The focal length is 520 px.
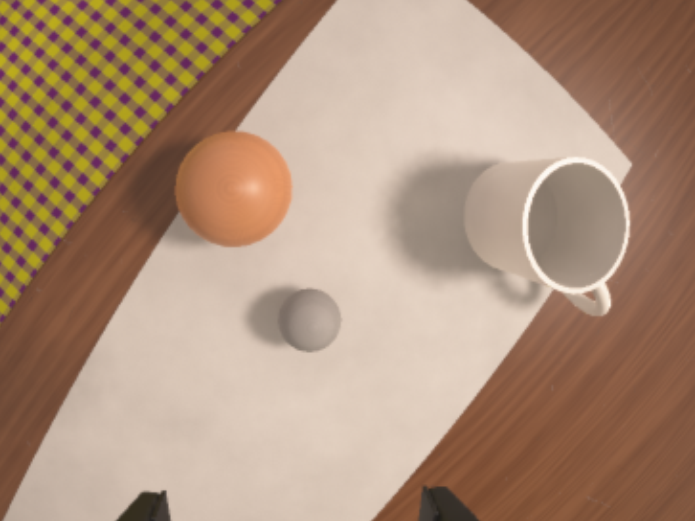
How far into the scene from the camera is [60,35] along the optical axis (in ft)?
3.584

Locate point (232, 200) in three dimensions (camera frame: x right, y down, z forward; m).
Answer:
(-0.058, -0.031, 0.258)

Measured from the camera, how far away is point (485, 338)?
366 mm

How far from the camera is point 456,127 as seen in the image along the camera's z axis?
342mm

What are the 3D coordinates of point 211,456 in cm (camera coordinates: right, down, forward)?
(-9.6, 14.0, 34.2)

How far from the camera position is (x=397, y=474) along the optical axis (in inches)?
14.54

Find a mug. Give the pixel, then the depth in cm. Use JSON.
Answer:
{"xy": [560, 225], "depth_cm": 35.7}

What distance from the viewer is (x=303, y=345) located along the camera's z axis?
0.307 metres

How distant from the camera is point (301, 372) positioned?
34.5 cm

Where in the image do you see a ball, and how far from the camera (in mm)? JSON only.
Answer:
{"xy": [309, 320], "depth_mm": 301}

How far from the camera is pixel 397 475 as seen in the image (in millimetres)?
370

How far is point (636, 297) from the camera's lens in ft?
1.279
